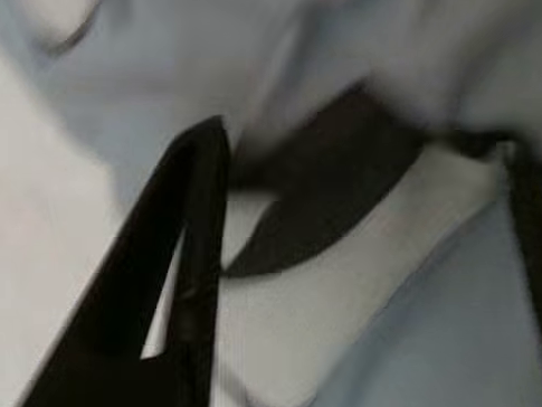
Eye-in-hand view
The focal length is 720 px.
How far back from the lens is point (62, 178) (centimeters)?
About 48.2 cm.
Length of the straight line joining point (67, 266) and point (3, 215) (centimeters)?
Estimated: 7.3 cm.
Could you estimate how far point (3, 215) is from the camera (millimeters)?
Around 534 mm.
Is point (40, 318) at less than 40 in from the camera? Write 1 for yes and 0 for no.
1
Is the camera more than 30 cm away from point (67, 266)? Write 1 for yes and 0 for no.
1
